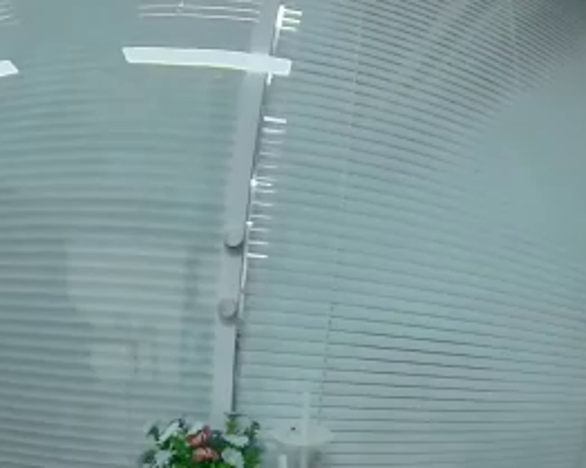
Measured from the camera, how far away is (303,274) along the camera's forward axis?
0.56m

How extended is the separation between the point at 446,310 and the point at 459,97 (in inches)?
17.08

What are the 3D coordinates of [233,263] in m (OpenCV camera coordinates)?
(-0.091, 0.042, 0.525)

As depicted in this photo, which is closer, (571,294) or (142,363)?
(142,363)

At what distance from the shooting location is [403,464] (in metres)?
0.51

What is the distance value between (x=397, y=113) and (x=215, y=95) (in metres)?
0.32

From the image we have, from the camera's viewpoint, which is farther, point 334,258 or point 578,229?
point 578,229

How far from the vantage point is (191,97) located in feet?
1.92

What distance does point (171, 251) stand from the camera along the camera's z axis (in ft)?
1.75

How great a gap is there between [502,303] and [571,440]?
0.45m

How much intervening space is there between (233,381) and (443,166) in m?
0.54

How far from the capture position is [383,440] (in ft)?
1.69

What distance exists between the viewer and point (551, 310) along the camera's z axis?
618 millimetres

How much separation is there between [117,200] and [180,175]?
10.7cm

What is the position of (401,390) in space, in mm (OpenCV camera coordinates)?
(198, 272, 540)

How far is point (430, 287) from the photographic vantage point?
0.58 m

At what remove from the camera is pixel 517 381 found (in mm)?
575

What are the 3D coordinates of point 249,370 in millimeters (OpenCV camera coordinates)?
(-75, 217, 516)

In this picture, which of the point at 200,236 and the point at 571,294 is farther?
the point at 571,294

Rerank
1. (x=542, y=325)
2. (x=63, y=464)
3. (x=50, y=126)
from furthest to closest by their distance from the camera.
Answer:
(x=542, y=325) → (x=50, y=126) → (x=63, y=464)

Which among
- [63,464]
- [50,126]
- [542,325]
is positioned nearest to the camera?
[63,464]

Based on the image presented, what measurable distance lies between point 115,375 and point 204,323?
173mm

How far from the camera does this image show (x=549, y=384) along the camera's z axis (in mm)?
585
